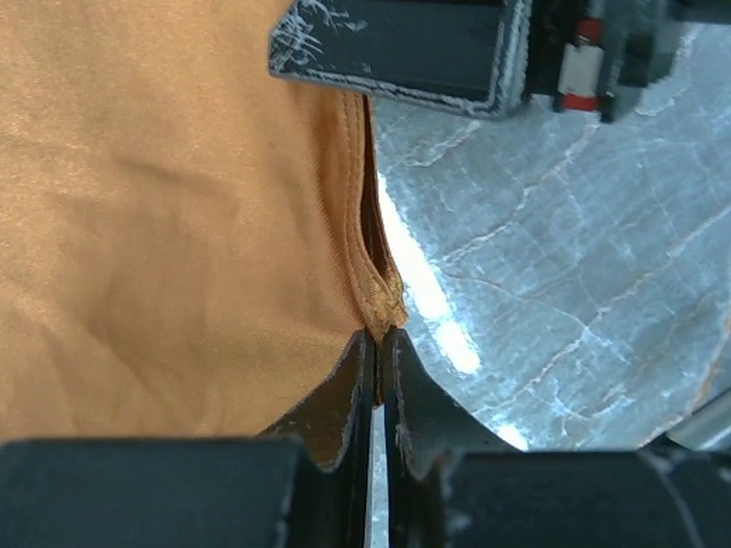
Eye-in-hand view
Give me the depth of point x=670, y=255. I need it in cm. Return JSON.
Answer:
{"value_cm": 24.2}
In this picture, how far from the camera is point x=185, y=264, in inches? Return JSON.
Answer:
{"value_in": 7.7}
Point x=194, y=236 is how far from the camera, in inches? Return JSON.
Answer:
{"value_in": 7.7}
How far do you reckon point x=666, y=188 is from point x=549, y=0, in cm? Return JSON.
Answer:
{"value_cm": 15.8}
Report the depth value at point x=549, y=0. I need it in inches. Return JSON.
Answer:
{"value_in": 4.3}
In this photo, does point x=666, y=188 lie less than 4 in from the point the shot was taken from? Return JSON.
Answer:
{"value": false}
